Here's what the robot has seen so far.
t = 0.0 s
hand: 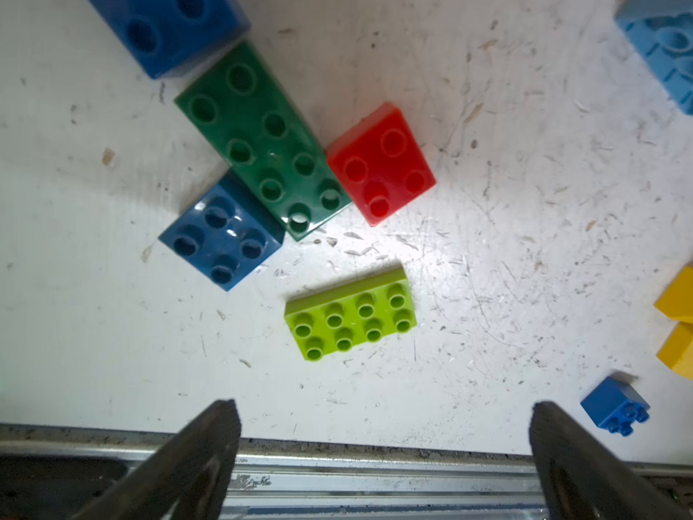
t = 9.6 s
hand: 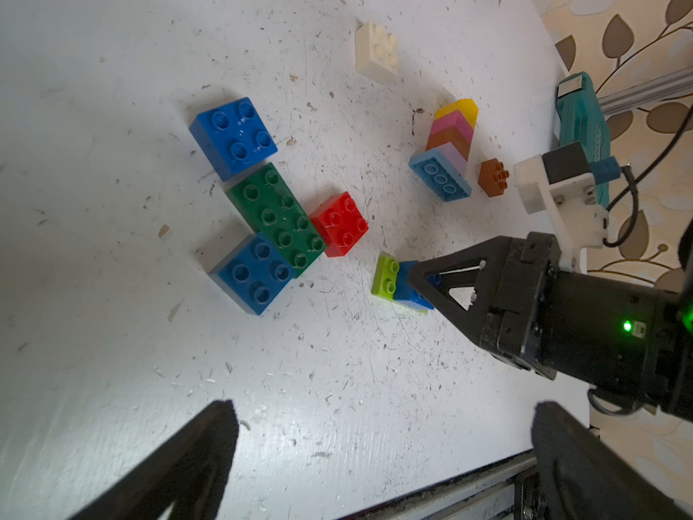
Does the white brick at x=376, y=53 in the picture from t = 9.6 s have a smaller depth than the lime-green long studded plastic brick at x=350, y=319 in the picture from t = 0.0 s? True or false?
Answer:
False
